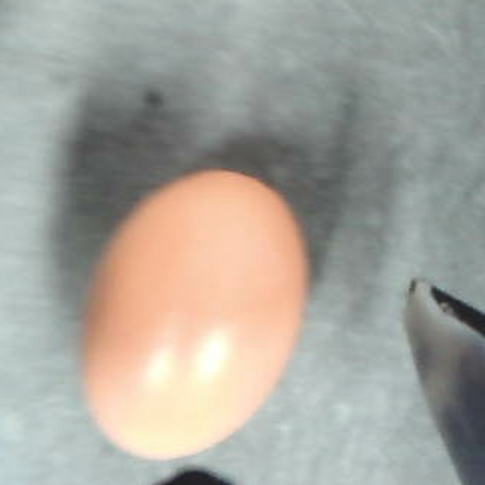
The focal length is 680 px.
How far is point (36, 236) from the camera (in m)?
0.169
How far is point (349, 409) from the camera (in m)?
0.159
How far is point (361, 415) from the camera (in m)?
0.159
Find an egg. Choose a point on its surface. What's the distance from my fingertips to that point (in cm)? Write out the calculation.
Where the fingertips would meet: at (183, 296), depth ≈ 13.4 cm
Egg: at (200, 281), depth ≈ 13.2 cm
Forward = object depth - fingertip depth = 13.2 - 13.4 = -0.2 cm
Right of the fingertips ≈ 0.3 cm
Down from the fingertips ≈ -0.3 cm
Distance = √(forward² + right² + down²) = √((-0.2)² + 0.3² + (-0.3)²) = 0.5 cm
